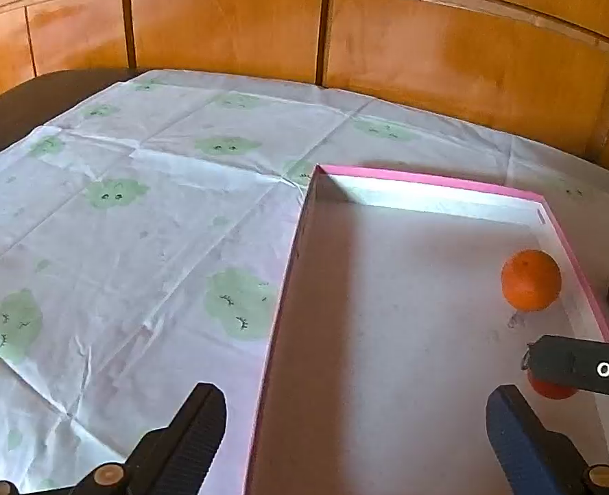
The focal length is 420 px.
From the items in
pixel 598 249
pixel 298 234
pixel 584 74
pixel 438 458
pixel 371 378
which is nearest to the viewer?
pixel 438 458

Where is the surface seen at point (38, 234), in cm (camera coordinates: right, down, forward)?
(-22.4, -1.5, 30.2)

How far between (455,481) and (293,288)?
136mm

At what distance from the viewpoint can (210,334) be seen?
23.2 cm

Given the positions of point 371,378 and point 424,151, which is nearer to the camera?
point 371,378

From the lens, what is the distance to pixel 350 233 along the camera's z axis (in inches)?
11.57

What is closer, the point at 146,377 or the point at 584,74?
the point at 146,377

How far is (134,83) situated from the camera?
568 mm

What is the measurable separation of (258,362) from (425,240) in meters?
0.147

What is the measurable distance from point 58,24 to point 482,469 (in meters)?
0.984

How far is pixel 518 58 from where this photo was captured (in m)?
0.418

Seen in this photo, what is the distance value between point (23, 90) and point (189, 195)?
573mm

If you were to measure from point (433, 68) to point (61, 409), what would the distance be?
0.512 metres

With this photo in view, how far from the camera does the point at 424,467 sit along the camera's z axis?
168 millimetres

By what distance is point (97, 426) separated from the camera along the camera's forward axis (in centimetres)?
18.1

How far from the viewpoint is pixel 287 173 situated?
1.173 feet

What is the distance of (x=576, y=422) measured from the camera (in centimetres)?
17.8

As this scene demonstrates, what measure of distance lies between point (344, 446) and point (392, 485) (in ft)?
0.095

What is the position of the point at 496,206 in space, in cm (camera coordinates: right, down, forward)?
(15.0, -3.4, 30.6)

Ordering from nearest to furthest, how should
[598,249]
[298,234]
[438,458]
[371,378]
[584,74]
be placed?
[438,458] < [371,378] < [298,234] < [598,249] < [584,74]

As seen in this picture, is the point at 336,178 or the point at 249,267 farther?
the point at 336,178

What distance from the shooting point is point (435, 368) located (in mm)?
210

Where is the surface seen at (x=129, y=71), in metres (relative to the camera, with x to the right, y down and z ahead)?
(-0.304, -0.299, 0.630)
